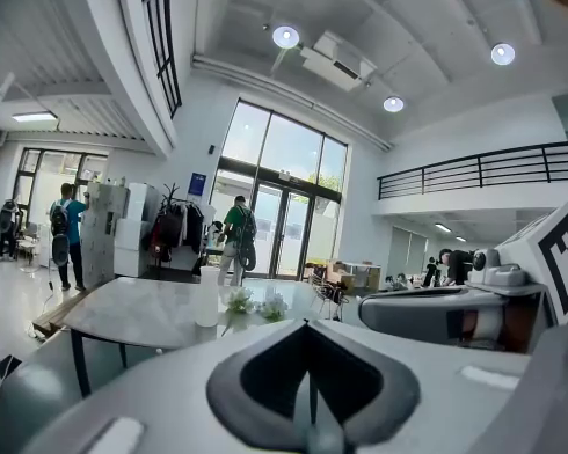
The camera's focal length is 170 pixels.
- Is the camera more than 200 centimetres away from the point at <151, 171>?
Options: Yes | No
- Yes
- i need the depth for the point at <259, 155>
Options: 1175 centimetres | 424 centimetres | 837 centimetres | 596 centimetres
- 424 centimetres
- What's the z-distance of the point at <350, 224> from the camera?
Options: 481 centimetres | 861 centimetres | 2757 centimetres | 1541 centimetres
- 481 centimetres
